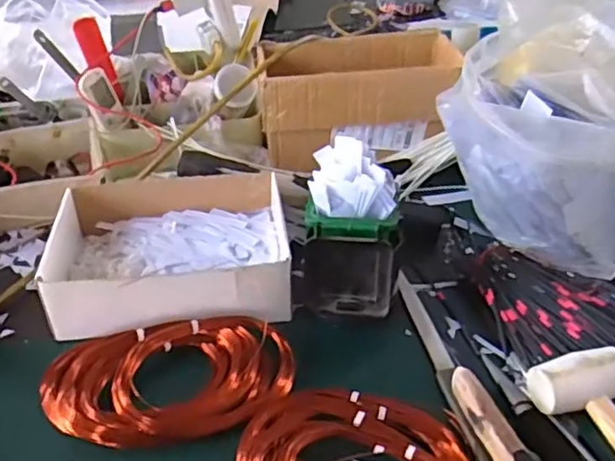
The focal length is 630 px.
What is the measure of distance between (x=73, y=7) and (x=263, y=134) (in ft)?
1.47

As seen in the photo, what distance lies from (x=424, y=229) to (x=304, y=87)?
0.786 ft

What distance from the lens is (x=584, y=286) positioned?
0.64m

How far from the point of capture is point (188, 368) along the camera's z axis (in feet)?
2.00

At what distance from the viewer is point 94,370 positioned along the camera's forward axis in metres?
0.56

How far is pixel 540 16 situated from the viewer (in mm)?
841

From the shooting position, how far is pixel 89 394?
546 millimetres

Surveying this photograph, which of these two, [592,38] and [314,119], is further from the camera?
[314,119]

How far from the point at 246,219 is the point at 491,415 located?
0.36 m

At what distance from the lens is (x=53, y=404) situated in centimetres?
54.6

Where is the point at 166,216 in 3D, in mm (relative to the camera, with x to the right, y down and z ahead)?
(-164, -16, 729)

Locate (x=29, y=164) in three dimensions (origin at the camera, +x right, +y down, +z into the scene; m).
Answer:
(-0.392, -0.094, 0.878)

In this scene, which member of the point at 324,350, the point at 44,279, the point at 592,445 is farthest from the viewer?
the point at 324,350

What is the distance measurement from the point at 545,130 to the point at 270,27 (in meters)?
0.90

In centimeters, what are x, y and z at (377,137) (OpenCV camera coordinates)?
(9.6, -12.9, 87.0)

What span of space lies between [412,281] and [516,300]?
0.387ft

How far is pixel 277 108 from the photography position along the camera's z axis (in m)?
0.82

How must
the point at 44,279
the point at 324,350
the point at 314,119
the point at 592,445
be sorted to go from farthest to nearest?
the point at 314,119 → the point at 324,350 → the point at 44,279 → the point at 592,445

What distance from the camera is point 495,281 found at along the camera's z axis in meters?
0.65

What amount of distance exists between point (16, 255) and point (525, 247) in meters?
0.58

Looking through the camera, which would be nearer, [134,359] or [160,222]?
[134,359]

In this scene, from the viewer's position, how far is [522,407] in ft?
1.80

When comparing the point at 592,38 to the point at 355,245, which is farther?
the point at 592,38
